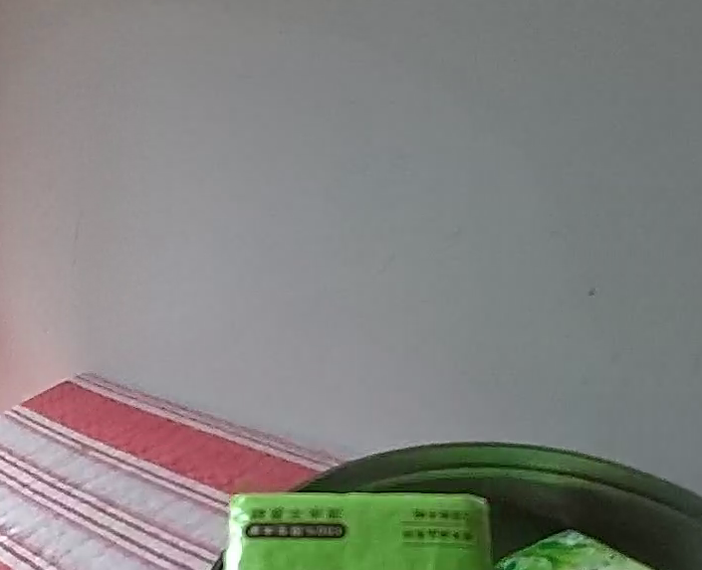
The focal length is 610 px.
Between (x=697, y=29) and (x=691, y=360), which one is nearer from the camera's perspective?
(x=697, y=29)

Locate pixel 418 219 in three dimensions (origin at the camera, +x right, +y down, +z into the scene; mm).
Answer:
(37, -37, 340)

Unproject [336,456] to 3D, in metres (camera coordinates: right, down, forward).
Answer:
(-0.010, 0.112, 0.390)

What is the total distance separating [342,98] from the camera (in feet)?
1.12

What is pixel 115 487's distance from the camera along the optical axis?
0.32 meters

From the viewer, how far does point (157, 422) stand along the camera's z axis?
0.41 metres

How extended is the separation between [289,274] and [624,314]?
198mm

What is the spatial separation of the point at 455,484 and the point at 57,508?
0.22m

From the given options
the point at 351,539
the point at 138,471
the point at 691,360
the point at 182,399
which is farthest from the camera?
the point at 182,399

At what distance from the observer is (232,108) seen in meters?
0.37

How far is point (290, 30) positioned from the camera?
0.34m

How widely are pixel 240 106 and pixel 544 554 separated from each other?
11.94 inches

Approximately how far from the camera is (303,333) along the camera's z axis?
383mm

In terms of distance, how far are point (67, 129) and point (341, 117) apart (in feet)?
0.73

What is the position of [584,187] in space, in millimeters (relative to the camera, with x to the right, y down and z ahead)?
(118, -55, 300)

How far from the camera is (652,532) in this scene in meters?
0.25

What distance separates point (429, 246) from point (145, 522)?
0.22 m

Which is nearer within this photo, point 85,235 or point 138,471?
point 138,471

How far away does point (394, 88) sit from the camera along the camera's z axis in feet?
1.08

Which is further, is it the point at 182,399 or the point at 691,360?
the point at 182,399

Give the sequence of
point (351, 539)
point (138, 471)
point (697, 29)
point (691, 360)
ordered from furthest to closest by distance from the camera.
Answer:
point (138, 471)
point (691, 360)
point (697, 29)
point (351, 539)

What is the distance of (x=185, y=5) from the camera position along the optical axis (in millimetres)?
366

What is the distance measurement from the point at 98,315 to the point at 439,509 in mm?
408
